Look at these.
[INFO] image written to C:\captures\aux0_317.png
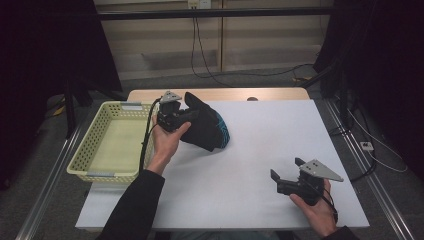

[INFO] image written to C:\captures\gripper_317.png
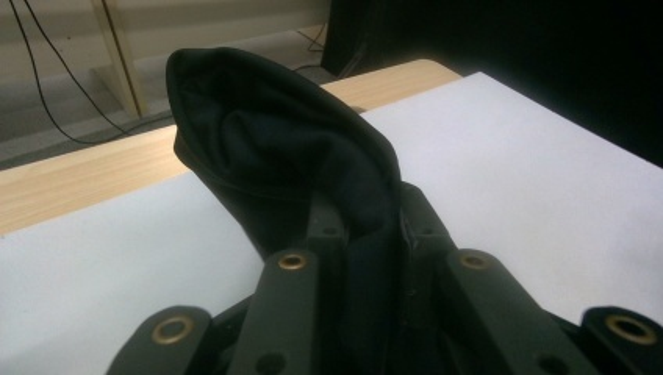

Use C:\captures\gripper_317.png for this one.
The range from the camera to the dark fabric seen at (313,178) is 4.3 inches.
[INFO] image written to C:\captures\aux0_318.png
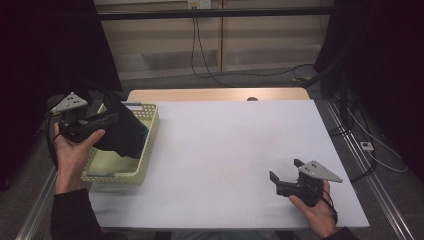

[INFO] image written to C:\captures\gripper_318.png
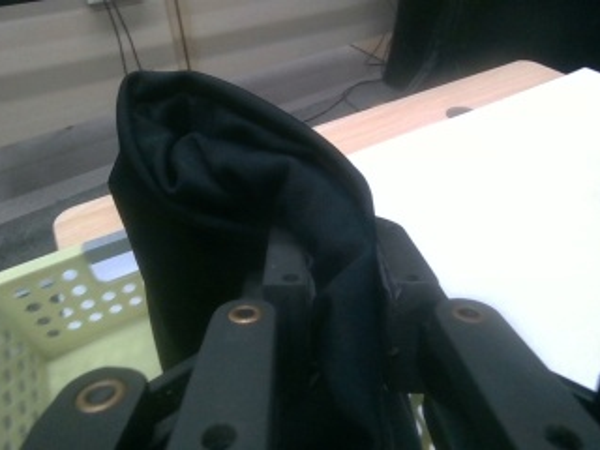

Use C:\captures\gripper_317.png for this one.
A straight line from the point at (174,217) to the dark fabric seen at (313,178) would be 7.8 inches long.
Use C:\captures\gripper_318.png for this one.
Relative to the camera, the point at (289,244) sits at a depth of 3.8 inches.
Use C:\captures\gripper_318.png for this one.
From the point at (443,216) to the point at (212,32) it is 50.4 inches.
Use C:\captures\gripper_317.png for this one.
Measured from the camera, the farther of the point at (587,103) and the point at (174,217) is the point at (587,103).
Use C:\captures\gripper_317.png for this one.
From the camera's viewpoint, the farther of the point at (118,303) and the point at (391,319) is the point at (118,303).
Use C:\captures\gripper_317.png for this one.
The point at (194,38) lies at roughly 52.0 inches from the camera.
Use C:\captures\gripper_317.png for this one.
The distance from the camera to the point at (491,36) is 36.8 inches.
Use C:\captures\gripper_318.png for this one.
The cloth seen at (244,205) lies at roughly 4.4 inches from the camera.
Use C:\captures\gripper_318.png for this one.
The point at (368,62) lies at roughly 82.4 inches from the camera.
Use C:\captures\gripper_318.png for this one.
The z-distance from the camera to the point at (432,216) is 16.3 inches.
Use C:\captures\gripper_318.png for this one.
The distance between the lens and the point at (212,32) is 55.6 inches.
